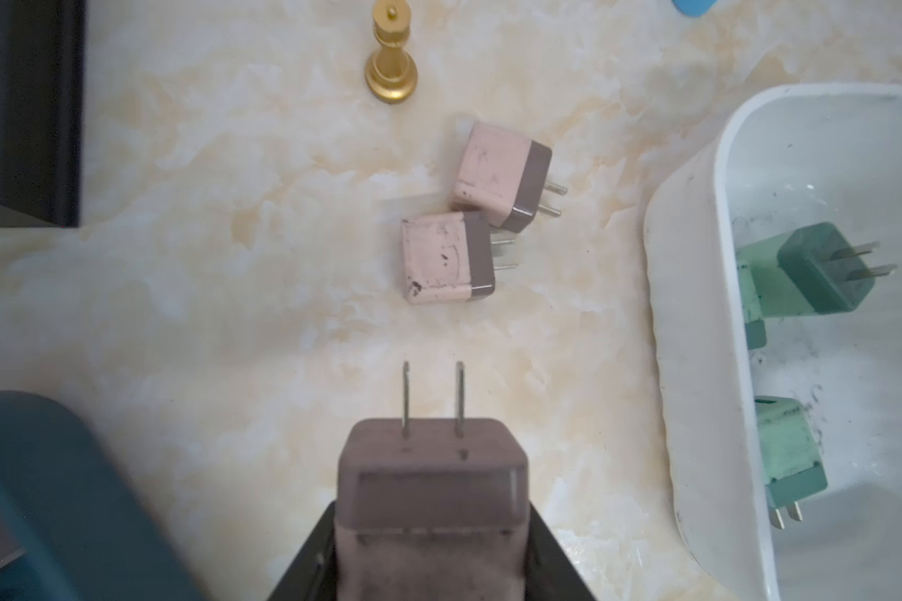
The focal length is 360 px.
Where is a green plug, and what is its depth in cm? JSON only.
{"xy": [796, 478], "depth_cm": 18.9}
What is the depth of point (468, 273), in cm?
17.9
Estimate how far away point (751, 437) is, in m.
0.140
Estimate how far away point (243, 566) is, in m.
0.179
